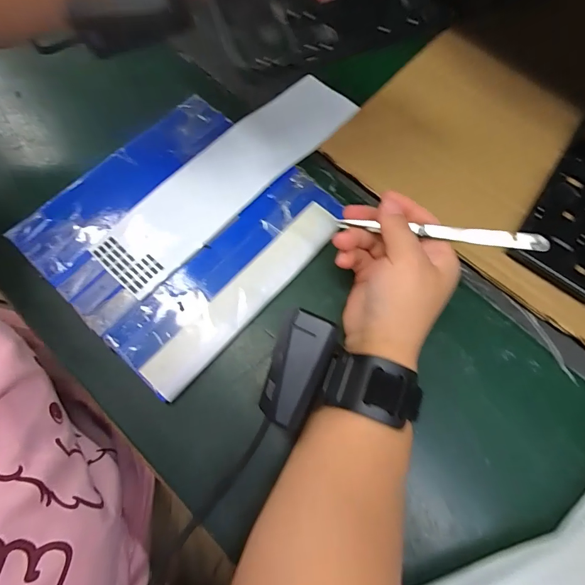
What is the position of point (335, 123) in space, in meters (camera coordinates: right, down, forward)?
(0.040, -0.158, 0.339)

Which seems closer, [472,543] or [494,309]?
[472,543]

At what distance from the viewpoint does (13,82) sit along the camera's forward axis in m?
0.414

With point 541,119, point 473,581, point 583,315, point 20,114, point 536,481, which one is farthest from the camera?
point 20,114

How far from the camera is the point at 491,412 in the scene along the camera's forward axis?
265 mm

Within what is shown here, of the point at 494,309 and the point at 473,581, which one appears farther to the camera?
the point at 494,309

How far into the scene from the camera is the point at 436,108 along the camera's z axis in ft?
1.140

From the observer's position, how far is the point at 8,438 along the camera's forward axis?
20.2 centimetres

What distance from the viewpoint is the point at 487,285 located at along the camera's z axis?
291 mm

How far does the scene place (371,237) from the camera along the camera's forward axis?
266 millimetres

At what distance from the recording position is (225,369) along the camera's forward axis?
0.897 ft

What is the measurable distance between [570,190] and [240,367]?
321 mm

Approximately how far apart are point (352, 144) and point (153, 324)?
0.233 metres

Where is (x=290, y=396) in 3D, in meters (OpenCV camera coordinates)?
(-0.001, 0.061, 0.215)

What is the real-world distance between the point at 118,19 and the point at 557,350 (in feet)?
1.223

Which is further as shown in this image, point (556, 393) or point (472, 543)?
point (556, 393)

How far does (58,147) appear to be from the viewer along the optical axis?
0.482 m

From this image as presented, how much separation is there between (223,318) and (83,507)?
0.461 feet

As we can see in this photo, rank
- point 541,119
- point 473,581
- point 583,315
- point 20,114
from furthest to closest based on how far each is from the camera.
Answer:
point 20,114
point 541,119
point 583,315
point 473,581

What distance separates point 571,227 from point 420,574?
0.287 metres

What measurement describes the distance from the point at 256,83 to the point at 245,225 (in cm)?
20.5

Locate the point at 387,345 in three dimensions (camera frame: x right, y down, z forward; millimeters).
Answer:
(56, 31, 215)

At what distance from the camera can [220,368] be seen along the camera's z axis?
0.897ft
